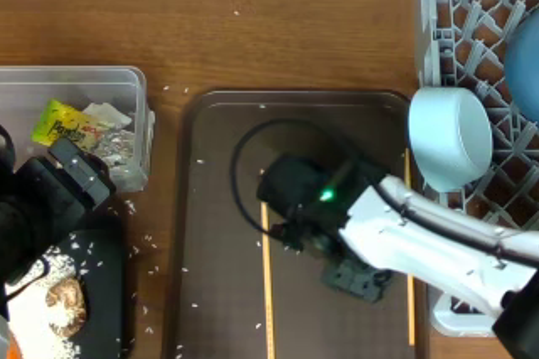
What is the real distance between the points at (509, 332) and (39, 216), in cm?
38.6
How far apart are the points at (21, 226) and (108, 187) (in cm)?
8.6
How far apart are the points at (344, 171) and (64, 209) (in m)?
0.238
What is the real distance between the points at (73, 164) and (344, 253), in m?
0.244
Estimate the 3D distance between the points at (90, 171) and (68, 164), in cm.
2.0
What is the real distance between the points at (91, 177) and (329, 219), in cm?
20.9
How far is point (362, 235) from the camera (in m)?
0.596
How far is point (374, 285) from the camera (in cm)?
79.5
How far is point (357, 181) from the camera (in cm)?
63.7
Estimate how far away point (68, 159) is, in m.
0.667
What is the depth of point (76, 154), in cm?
66.5
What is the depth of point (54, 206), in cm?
64.8
